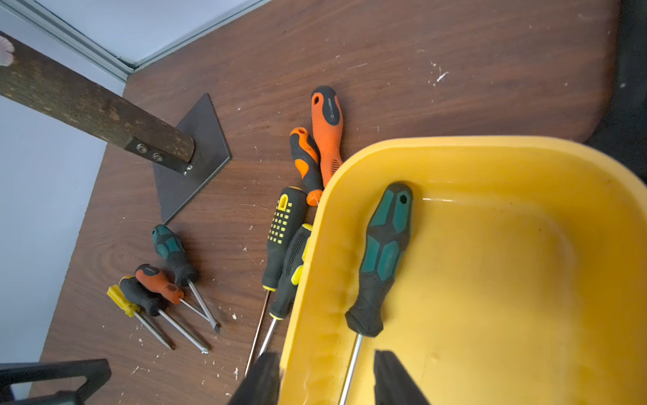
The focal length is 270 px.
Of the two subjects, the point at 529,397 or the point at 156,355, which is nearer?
the point at 529,397

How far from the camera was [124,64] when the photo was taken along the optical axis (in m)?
0.633

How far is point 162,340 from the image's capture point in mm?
314

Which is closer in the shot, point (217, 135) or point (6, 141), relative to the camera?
point (217, 135)

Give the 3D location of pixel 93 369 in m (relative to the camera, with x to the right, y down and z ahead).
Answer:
(-0.180, 0.122, 0.197)

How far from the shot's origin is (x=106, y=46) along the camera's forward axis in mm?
597

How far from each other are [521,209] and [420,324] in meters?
0.100

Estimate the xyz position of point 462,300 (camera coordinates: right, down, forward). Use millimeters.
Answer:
(95, 64, 185)

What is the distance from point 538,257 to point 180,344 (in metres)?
0.358

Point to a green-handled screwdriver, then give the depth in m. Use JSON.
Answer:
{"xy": [385, 260], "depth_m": 0.189}

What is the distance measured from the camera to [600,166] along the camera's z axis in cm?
12.8

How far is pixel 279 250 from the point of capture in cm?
24.9

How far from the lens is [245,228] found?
31.1 cm

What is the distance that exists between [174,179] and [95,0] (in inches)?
14.94

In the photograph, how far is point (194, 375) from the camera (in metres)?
0.283

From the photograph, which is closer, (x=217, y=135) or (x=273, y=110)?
(x=273, y=110)

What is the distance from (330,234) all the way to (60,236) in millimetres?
627

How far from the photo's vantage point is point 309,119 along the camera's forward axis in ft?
1.026
